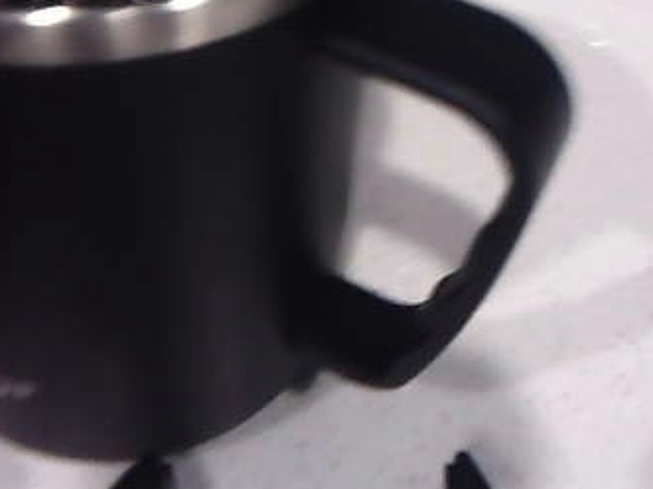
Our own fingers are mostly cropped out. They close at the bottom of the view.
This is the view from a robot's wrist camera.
[request] Gripper needs to go left or right to reach the mug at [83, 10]? Tell me briefly.
[reply] Should be left.
[request] Does the robot need to move its hand up or down, as its camera sees things, to point at the mug? Answer in a sentence.
[reply] Shift up, then it points at the mug.
